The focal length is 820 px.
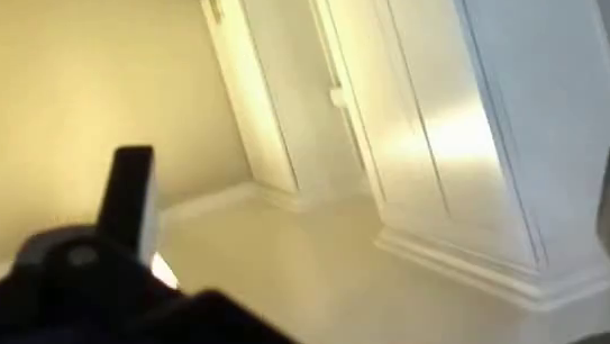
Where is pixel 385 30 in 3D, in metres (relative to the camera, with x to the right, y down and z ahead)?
(0.215, -0.382, 2.224)

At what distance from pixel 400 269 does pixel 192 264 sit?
109.9 centimetres

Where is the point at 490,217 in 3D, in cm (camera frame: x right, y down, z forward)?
(43.0, 10.3, 200.1)

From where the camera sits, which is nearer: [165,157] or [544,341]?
[544,341]

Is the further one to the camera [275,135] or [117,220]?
[275,135]

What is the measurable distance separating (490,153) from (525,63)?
0.213 meters

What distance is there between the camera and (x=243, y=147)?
4548 mm

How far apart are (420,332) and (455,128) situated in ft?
1.584

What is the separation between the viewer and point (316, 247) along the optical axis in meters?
3.056

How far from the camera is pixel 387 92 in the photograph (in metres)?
2.366

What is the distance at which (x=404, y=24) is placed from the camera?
2103 millimetres

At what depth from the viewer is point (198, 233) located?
3.904 meters

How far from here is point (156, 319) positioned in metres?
0.095

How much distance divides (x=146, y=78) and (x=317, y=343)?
8.583 feet

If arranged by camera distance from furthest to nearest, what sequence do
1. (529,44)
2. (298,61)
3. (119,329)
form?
(298,61), (529,44), (119,329)

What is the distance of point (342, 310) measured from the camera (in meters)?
2.265

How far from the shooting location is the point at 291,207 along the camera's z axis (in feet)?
13.009

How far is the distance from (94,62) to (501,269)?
2.871m

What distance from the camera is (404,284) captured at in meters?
2.337

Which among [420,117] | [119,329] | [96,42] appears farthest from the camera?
[96,42]

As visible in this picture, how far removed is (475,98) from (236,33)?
7.429ft

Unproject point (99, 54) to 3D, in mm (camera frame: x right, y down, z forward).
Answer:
(-1098, -626, 4285)
